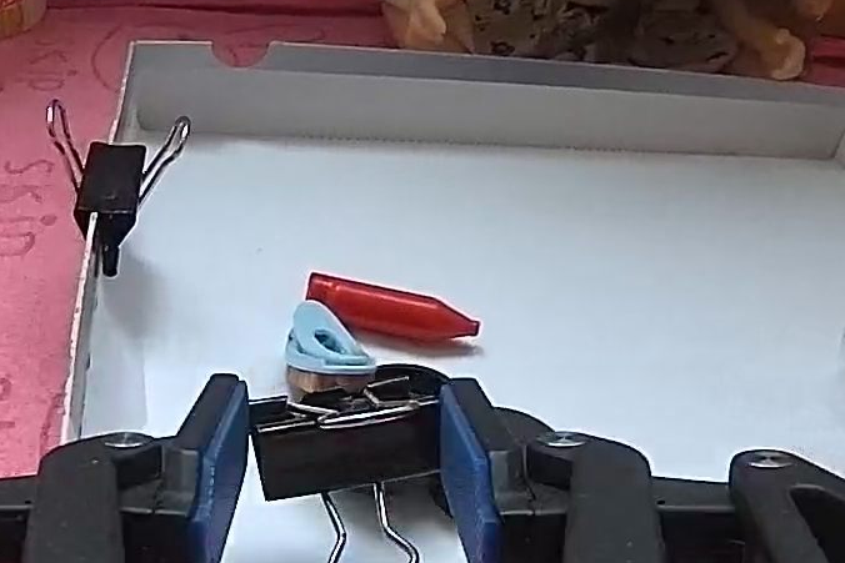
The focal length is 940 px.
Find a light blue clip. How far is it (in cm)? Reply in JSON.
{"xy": [325, 340], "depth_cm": 22.1}
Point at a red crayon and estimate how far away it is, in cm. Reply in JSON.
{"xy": [390, 306], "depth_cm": 24.1}
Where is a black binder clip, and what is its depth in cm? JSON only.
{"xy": [350, 450], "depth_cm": 15.0}
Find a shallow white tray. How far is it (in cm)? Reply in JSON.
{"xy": [481, 94], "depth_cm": 33.6}
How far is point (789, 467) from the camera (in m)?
0.094
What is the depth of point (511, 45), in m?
0.402
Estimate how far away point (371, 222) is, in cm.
29.2
